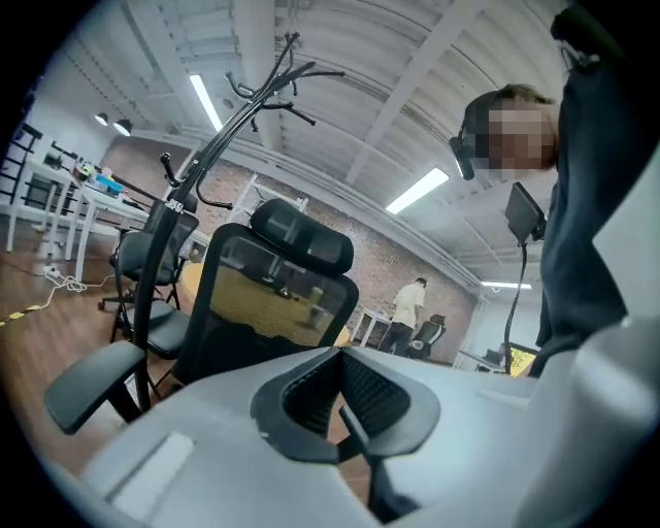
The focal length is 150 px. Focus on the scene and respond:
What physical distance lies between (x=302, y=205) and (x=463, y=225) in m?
2.850

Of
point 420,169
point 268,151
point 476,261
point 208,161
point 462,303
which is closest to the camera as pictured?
point 208,161

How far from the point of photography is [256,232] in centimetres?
44.4

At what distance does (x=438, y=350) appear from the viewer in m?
3.462

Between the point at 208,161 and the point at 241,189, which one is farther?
the point at 241,189

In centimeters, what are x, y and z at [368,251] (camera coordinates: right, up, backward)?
(69.4, 35.0, -317.7)

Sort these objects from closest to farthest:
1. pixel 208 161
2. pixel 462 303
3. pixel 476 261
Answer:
pixel 208 161 < pixel 476 261 < pixel 462 303

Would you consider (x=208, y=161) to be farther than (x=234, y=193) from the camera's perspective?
No

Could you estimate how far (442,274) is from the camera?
11.832 feet

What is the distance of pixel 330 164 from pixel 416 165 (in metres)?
1.559

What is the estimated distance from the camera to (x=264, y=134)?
193.7 centimetres

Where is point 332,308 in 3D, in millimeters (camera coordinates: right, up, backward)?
(-10, -142, -519)

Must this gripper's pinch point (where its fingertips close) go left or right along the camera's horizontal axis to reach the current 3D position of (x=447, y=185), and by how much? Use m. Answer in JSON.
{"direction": "right", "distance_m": 1.668}

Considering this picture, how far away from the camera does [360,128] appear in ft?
5.459

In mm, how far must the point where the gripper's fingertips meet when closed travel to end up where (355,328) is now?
3115

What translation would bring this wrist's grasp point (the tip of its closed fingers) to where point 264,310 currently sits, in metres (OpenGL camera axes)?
(-0.222, -0.077, -0.321)

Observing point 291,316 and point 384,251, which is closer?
point 291,316

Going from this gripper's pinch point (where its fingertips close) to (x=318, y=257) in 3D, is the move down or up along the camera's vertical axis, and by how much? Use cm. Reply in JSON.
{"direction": "up", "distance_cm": 8.8}

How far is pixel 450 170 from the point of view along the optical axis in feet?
5.301

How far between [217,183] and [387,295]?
435.2 cm

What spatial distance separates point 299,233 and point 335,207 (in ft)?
8.979

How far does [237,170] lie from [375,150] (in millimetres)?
2796

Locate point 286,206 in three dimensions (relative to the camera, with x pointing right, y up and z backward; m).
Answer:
(-0.165, 0.205, -0.483)

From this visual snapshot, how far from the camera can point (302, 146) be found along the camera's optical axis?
240.6cm

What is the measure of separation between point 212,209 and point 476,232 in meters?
4.813

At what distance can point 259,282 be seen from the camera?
437 mm

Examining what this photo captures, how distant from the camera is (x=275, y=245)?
18.67 inches
